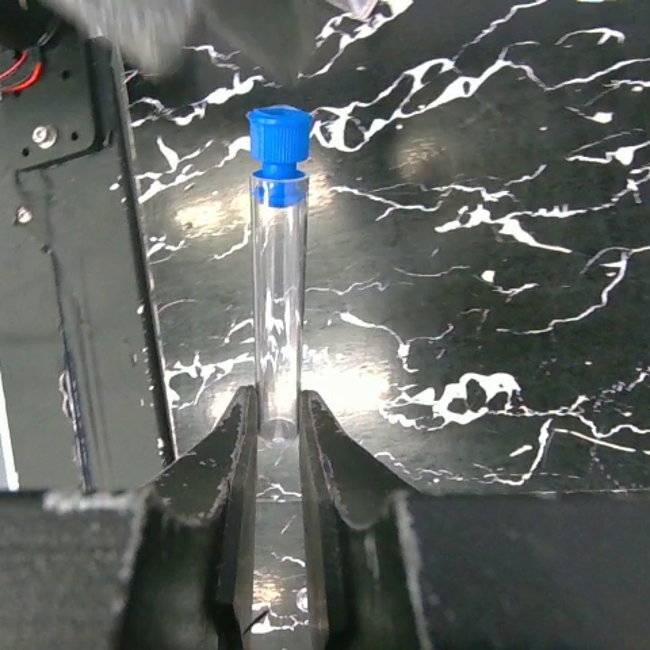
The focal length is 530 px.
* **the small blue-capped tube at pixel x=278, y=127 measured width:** 1.2 centimeters.
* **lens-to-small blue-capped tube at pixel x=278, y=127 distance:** 10.4 centimeters.
